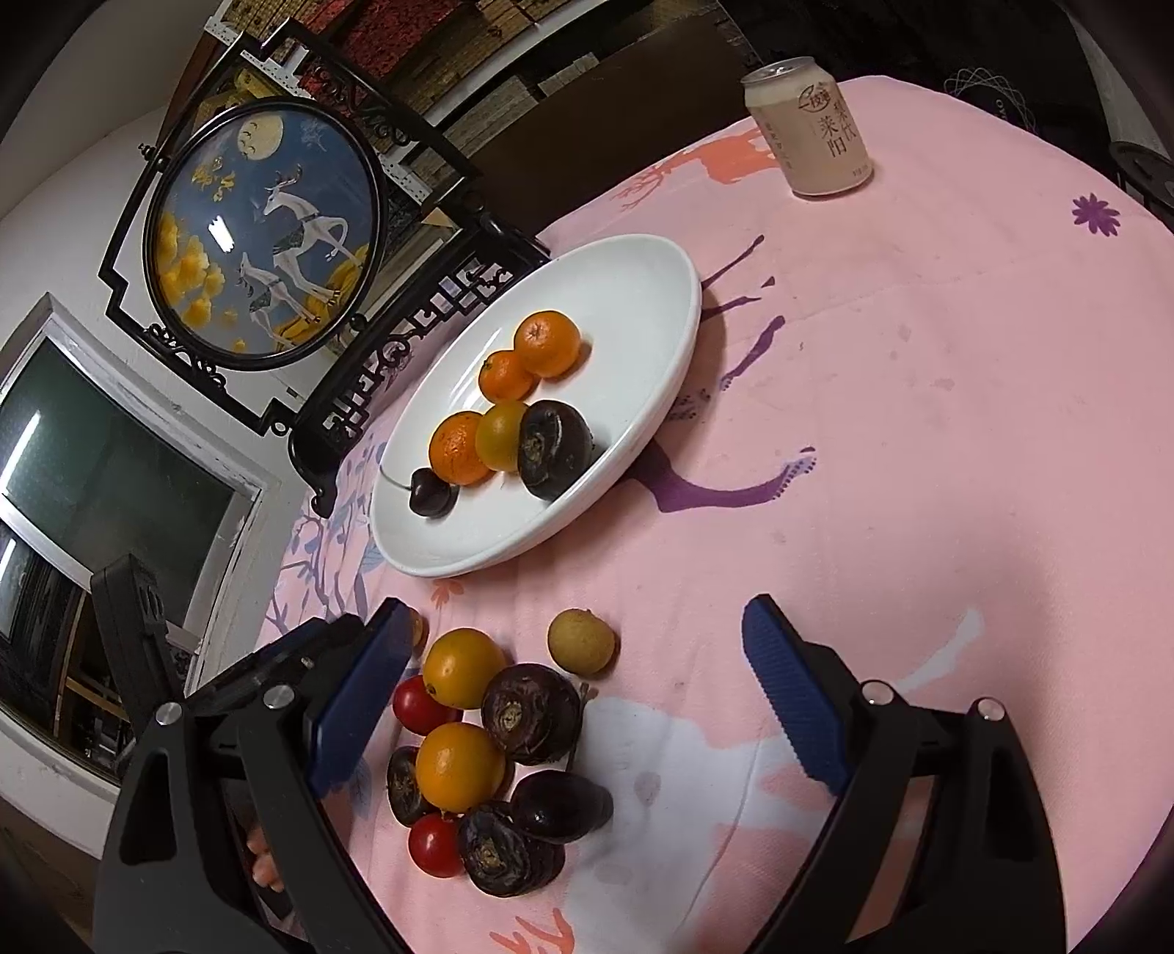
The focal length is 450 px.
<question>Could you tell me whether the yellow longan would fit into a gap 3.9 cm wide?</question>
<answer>yes</answer>
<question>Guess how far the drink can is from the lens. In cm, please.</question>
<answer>17.9 cm</answer>
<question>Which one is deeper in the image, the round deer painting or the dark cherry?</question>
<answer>the round deer painting</answer>
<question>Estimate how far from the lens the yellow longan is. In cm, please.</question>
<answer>15.2 cm</answer>
